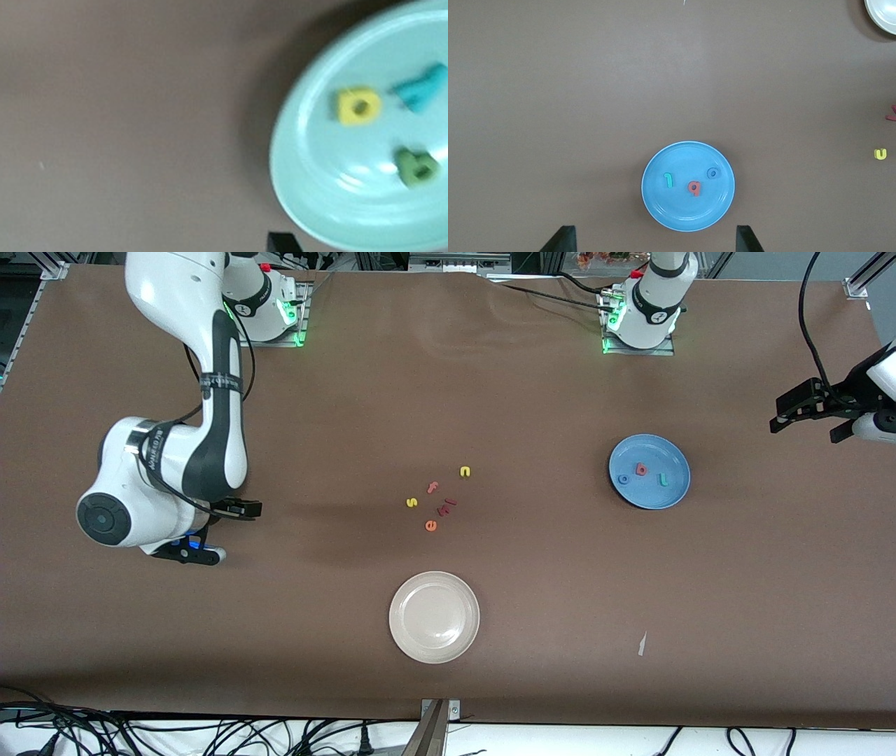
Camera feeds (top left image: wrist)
> I want to know how far the dark green letter at [417, 167] is from the teal letter at [423, 86]. Roughly is fine.
~0.07 m.
> the dark green letter at [417, 167] broader than 0.01 m
Return a boolean.
True
> camera to the round bowl at [355, 107] distance pls
Roughly is fine.
~0.33 m.
